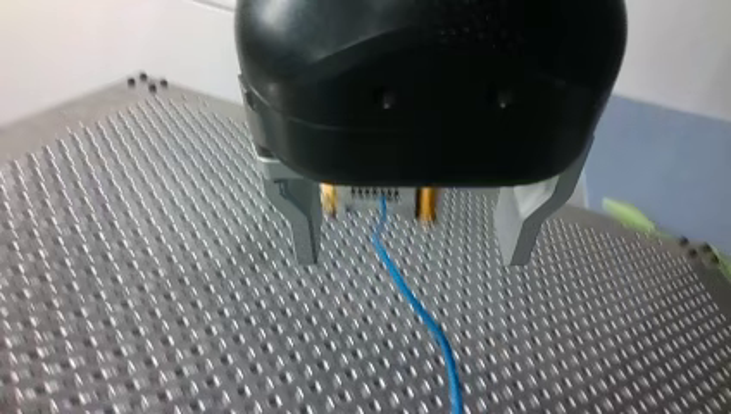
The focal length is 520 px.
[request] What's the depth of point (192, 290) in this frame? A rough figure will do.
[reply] 15 inches
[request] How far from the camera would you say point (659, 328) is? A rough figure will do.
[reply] 20 inches
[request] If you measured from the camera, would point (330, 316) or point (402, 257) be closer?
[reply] point (330, 316)
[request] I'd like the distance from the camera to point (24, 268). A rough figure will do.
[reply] 14 inches
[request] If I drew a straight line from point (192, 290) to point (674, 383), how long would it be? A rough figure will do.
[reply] 15 inches
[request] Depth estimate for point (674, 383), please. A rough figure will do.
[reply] 17 inches
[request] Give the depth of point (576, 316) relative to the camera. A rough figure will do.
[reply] 19 inches
